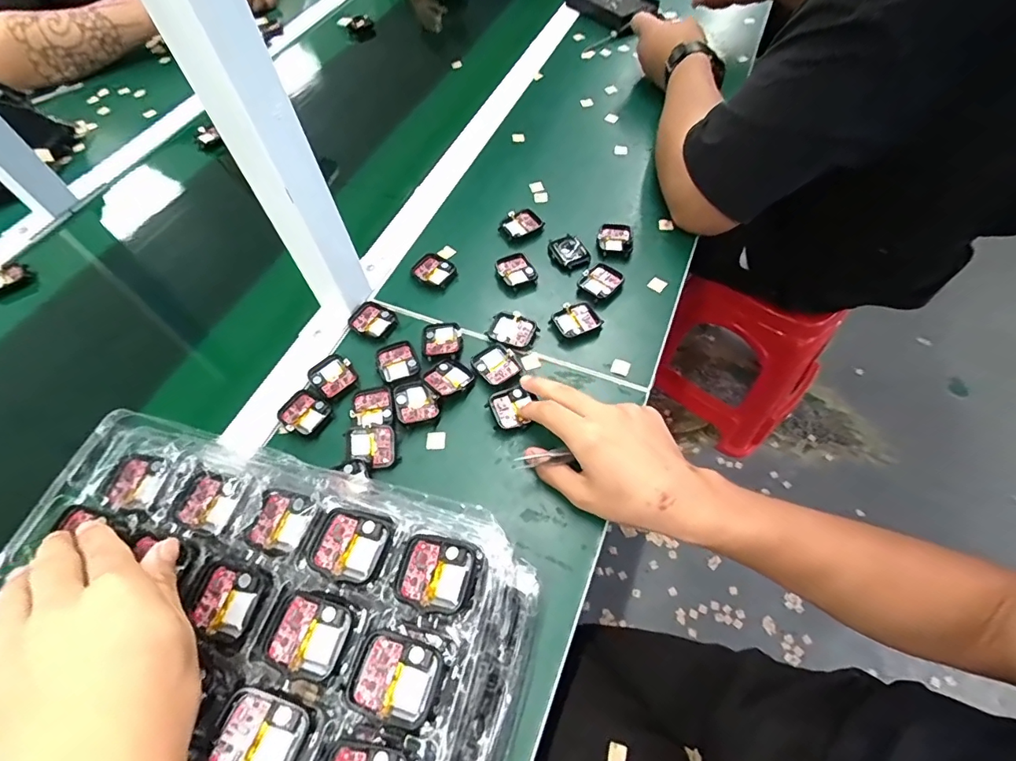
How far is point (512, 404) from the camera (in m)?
0.419
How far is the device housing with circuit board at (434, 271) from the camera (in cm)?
52.1
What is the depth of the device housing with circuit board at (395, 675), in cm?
24.7
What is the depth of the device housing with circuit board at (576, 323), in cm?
47.8
